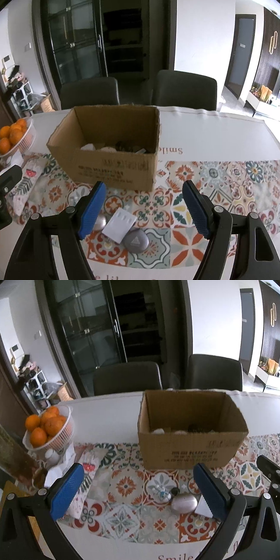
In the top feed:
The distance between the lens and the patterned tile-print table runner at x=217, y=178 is 33 cm.
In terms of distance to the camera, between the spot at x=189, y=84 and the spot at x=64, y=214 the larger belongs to the spot at x=189, y=84.
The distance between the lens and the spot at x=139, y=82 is 256 cm.
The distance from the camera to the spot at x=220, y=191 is 30 cm.
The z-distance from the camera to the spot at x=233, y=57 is 232 cm.
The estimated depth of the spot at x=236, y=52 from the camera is 217 cm.
